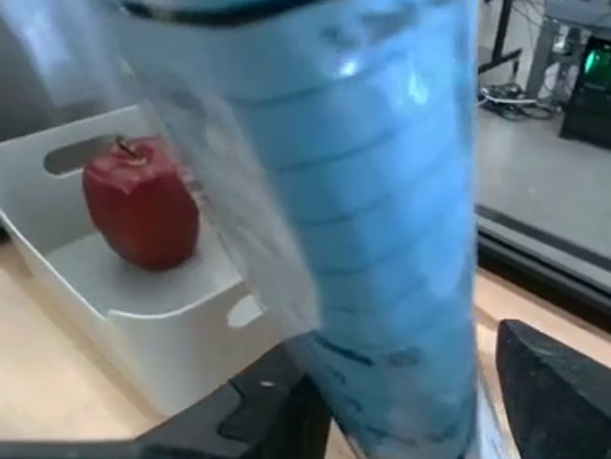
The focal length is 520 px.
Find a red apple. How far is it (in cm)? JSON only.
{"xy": [143, 209], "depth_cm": 30.0}
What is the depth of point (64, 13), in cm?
33.4
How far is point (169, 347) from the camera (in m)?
0.217
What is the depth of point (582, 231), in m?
2.000
